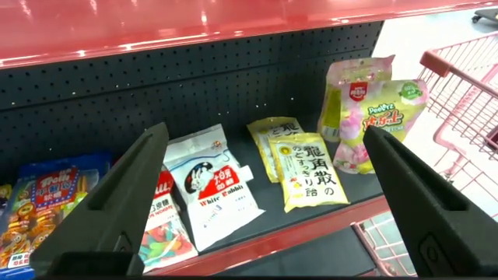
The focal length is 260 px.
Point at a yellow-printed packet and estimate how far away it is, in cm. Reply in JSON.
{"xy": [312, 186], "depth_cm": 52.2}
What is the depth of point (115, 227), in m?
0.076
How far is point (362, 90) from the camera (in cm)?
48.7
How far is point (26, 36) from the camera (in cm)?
13.9
